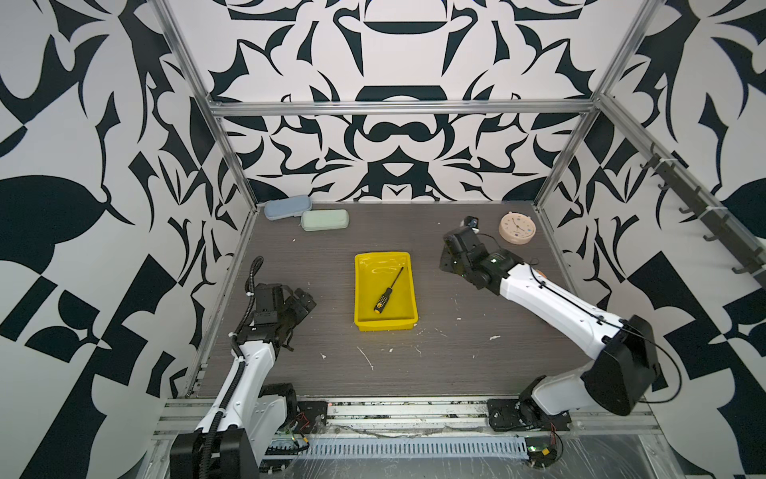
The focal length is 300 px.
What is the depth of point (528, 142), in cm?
107.4
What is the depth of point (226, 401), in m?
0.458
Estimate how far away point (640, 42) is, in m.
0.797
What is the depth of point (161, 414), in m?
0.763
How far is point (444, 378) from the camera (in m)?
0.818
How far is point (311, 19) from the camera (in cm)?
78.4
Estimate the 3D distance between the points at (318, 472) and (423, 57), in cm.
108.3
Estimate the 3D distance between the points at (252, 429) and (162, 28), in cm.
95.9
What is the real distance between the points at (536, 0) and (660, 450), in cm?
113.4
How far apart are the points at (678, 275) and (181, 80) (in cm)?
137.2
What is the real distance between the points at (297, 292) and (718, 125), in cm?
100.6
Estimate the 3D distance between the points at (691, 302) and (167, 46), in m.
1.407
